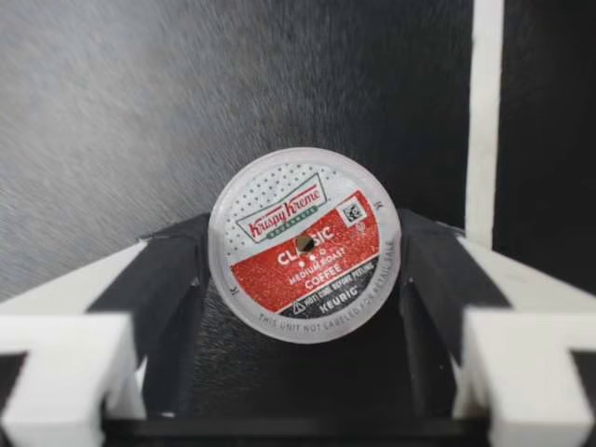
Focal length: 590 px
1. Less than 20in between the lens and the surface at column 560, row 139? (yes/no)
Yes.
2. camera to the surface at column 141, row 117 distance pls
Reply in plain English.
In this image, the depth of the surface at column 141, row 117 is roughly 198mm.
